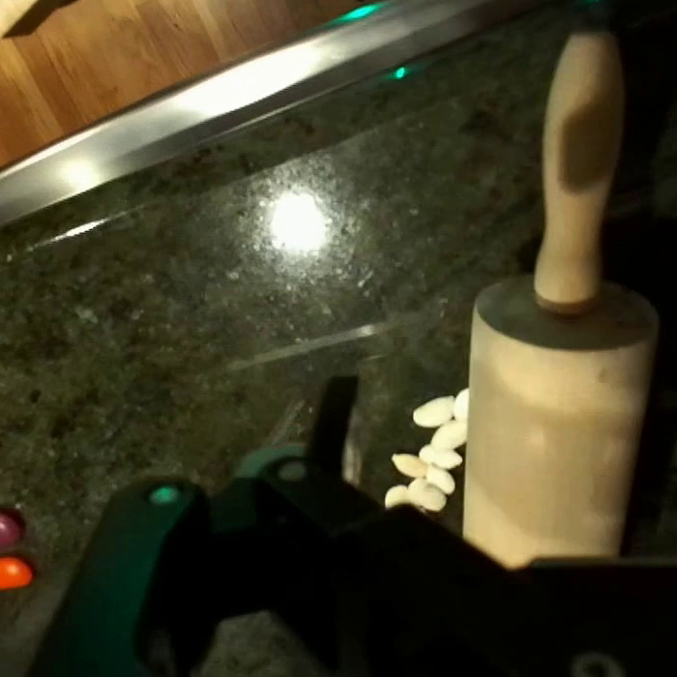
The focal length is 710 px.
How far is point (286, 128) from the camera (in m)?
0.272
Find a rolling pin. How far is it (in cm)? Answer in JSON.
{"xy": [566, 327], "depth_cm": 22.3}
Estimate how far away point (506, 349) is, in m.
0.223
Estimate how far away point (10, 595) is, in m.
0.451
